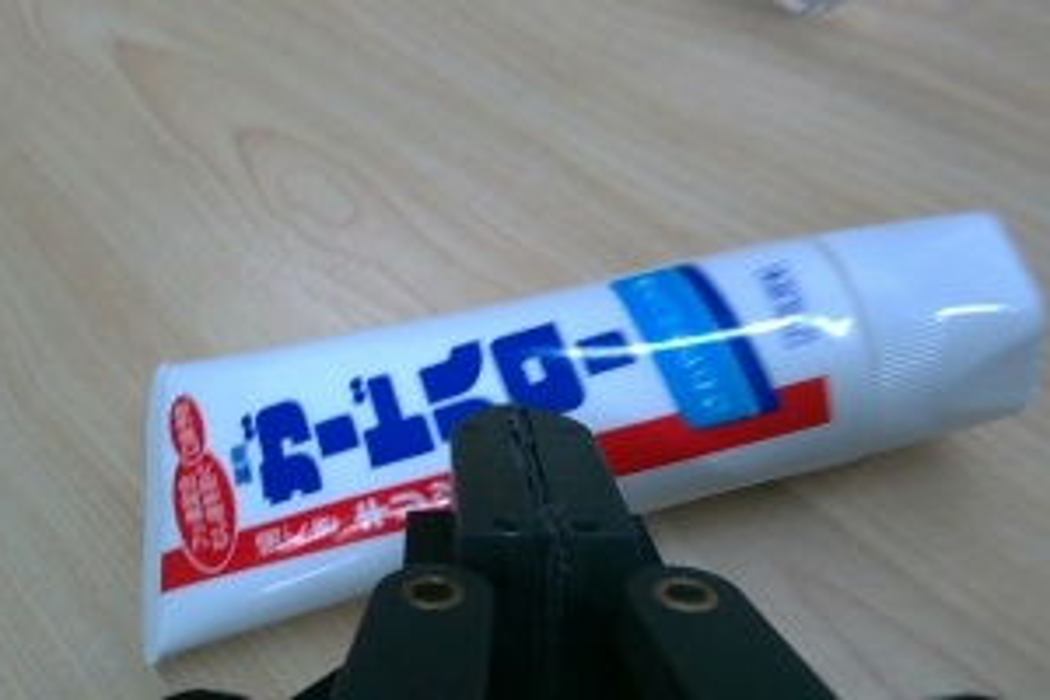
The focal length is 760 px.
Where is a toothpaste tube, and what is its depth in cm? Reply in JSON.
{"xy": [687, 397], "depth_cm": 12.1}
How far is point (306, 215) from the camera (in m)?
0.182
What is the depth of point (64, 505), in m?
0.158
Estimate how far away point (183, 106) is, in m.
0.202
